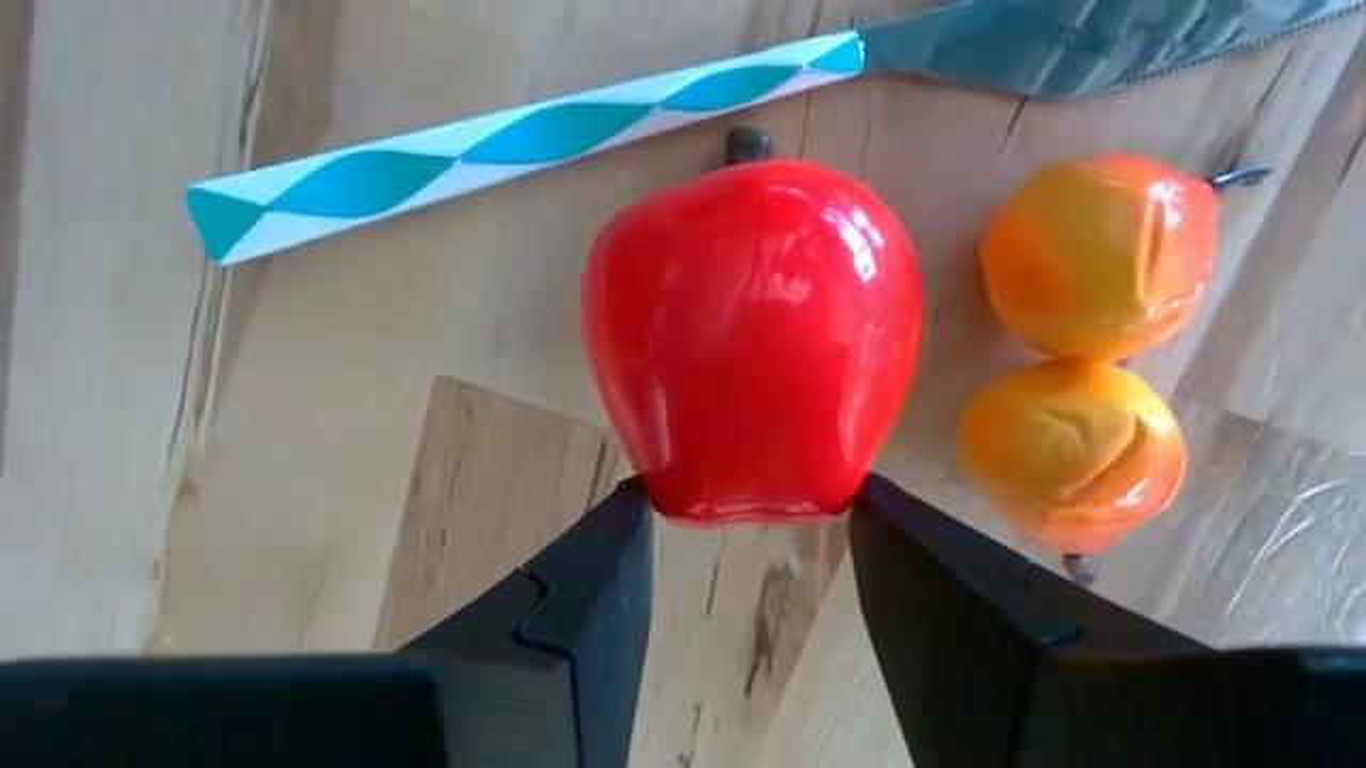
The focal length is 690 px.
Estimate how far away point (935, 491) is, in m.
0.132
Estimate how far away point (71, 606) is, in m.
0.151
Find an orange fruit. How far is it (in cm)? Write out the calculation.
Location: (1070, 429)
Endpoints: (1009, 372), (1141, 523)
Size in pixels = sqrt((1141 - 1009)^2 + (523 - 372)^2) = 201 px
Physical size ≈ 3.0 cm
Distance = focal length * physical size / size in pixels = 690 * 3.0 / 201 = 10.3 cm
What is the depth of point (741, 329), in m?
0.087
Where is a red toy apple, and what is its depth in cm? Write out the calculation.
Location: (752, 280)
Endpoints: (748, 163), (758, 519)
Size in pixels = sqrt((758 - 748)^2 + (519 - 163)^2) = 356 px
Physical size ≈ 4.8 cm
Distance = focal length * physical size / size in pixels = 690 * 4.8 / 356 = 9.3 cm
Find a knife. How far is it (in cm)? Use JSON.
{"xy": [1031, 50], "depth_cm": 11.3}
